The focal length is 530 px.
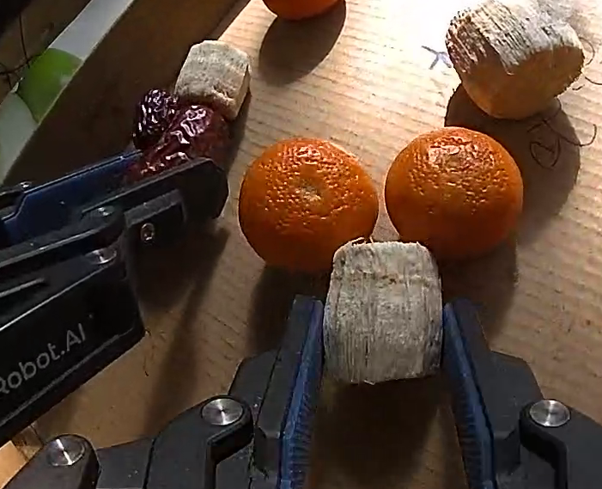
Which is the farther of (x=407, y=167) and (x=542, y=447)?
(x=407, y=167)

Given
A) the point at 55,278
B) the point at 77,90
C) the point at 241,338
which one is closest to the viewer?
the point at 55,278

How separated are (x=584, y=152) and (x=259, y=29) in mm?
132

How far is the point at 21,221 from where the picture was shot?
0.470ft

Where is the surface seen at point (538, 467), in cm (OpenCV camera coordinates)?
(3.4, 3.5, 6.9)

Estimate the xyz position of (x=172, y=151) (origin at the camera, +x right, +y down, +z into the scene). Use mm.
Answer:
(-41, -28, 159)

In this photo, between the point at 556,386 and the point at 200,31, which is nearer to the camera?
the point at 556,386

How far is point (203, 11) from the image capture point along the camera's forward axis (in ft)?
0.670

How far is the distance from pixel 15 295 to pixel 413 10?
0.154 meters

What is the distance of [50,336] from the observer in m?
0.084

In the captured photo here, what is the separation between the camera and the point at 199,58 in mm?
170

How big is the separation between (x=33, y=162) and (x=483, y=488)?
180 millimetres

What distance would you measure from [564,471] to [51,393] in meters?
0.082

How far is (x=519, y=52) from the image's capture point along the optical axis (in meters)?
0.115

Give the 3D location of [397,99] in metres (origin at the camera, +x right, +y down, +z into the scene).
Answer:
(0.030, -0.045, 0.159)

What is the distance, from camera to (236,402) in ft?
0.281

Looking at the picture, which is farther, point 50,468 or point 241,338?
point 241,338

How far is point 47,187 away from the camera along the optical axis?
0.149m

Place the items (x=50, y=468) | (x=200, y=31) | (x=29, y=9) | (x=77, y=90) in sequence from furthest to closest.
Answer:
(x=29, y=9)
(x=200, y=31)
(x=77, y=90)
(x=50, y=468)

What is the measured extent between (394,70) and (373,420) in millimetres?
108

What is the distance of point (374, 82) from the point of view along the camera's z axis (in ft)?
0.541

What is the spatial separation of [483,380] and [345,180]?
60 mm

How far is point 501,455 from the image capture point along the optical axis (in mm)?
71
